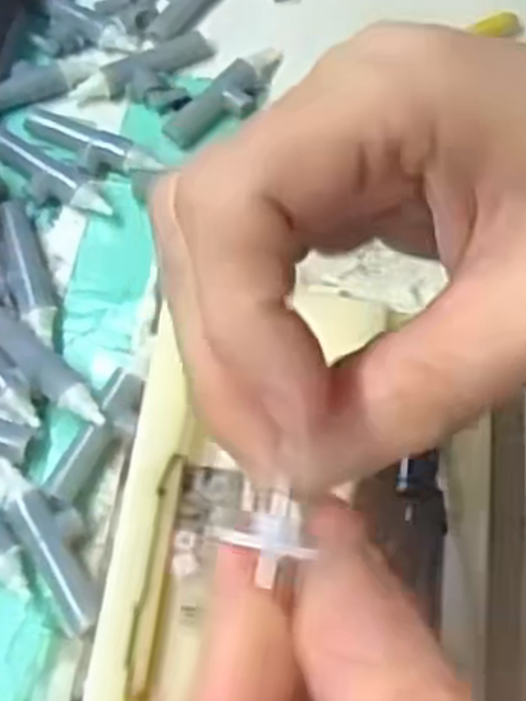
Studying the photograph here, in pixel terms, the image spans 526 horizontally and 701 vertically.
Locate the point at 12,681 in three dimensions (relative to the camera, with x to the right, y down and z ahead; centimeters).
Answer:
(-6.0, 7.8, 26.3)

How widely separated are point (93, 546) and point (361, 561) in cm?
12.7

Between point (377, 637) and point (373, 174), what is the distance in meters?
0.07

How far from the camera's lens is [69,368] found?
0.28 meters

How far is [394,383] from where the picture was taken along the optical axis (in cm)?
15.7

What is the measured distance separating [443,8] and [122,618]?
234mm

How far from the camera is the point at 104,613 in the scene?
24.9 centimetres

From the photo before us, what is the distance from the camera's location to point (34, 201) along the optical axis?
0.31 m

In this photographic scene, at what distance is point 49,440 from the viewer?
11.18 inches

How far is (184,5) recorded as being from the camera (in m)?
0.34

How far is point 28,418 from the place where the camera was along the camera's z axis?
0.919 feet

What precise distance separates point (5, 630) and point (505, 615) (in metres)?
0.12

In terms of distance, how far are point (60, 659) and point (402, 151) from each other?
167 millimetres

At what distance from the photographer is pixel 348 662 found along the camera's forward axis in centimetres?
15.7

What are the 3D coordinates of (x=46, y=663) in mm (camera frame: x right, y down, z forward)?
(-52, 74, 263)

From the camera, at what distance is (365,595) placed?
0.527ft

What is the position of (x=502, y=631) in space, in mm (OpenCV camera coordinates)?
(59, 68, 267)
